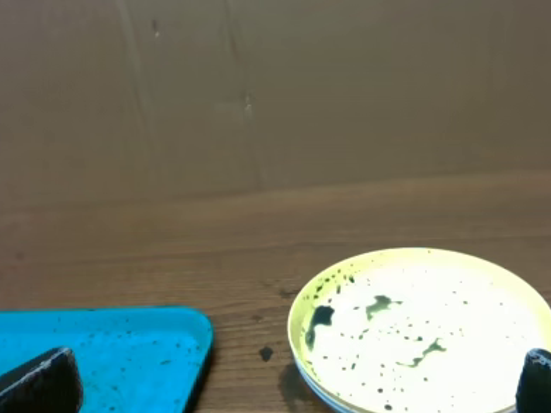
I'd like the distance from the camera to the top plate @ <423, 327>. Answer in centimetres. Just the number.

35

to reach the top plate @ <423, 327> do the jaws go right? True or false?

true

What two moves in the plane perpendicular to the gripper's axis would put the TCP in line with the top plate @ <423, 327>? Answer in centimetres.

right by 9 / down by 16

